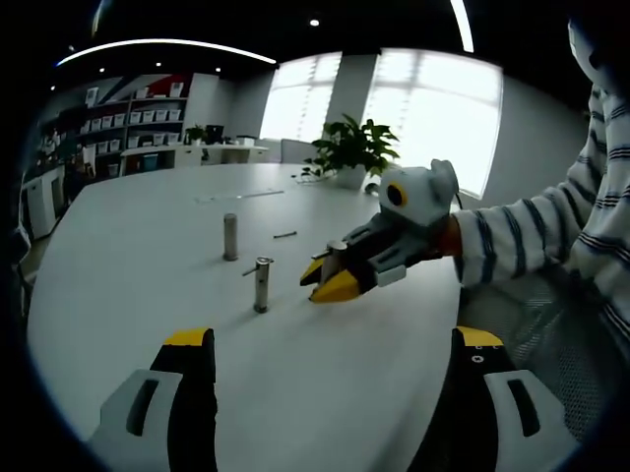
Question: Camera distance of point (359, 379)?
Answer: ~0.16 m

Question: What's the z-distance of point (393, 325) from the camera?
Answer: ~0.23 m

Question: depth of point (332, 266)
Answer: ~0.20 m

